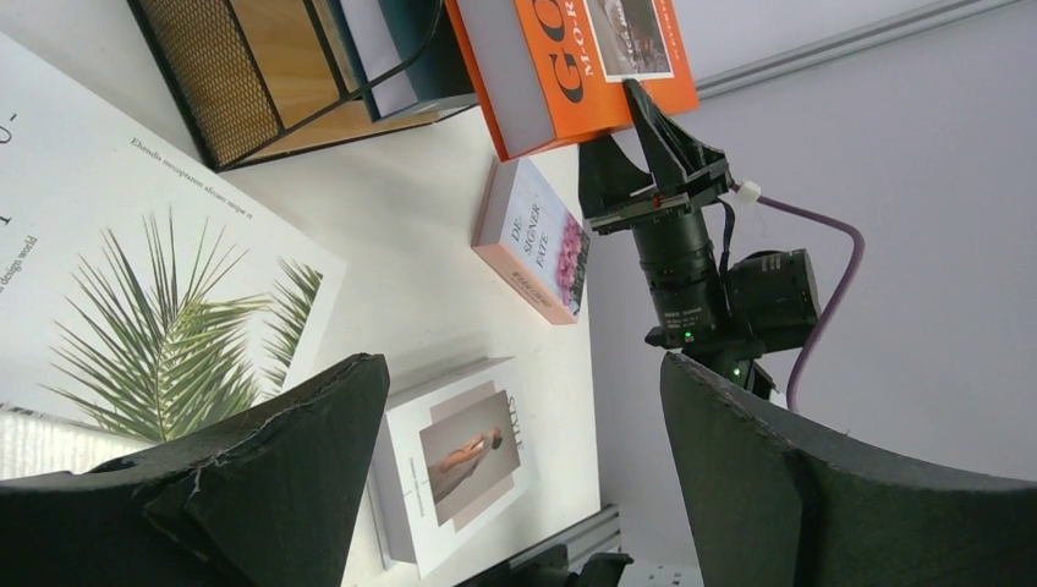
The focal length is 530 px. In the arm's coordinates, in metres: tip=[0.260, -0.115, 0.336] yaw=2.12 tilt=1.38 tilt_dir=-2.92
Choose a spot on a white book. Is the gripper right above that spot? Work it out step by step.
White book: at (170, 290)
Spot straight below the gripper: (95, 413)
Offset right in the picture ≈ 0.021 m
Offset up in the picture ≈ 0.077 m
Picture right, in the arm's axes = (cos(yaw), sin(yaw)) = (cos(2.12), sin(2.12)) = (-0.522, 0.853)
Picture up, in the arm's axes = (-sin(yaw), cos(yaw)) = (-0.853, -0.522)
Move = offset right × picture right + offset up × picture up = 0.021 × (-0.522, 0.853) + 0.077 × (-0.853, -0.522) = (-0.077, -0.022) m
New position = tip + move = (0.260, -0.115) + (-0.077, -0.022) = (0.183, -0.137) m
Length of the move = √((-0.077)² + (-0.022)²) = 0.080 m
Lined up (within 0.02 m)? 0.080 ≥ 0.02, so no
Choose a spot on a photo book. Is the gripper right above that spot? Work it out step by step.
Photo book: at (451, 464)
Spot straight below the gripper: (95, 413)
Offset right in the picture ≈ 0.304 m
Offset up in the picture ≈ -0.019 m
Picture right, in the arm's axes = (cos(yaw), sin(yaw)) = (cos(2.12), sin(2.12)) = (-0.522, 0.853)
Picture up, in the arm's axes = (-sin(yaw), cos(yaw)) = (-0.853, -0.522)
Move = offset right × picture right + offset up × picture up = 0.304 × (-0.522, 0.853) + (-0.019) × (-0.853, -0.522) = (-0.142, 0.269) m
New position = tip + move = (0.260, -0.115) + (-0.142, 0.269) = (0.118, 0.154) m
Length of the move = √((-0.142)² + 0.269²) = 0.304 m
Lined up (within 0.02 m)? 0.304 ≥ 0.02, so no
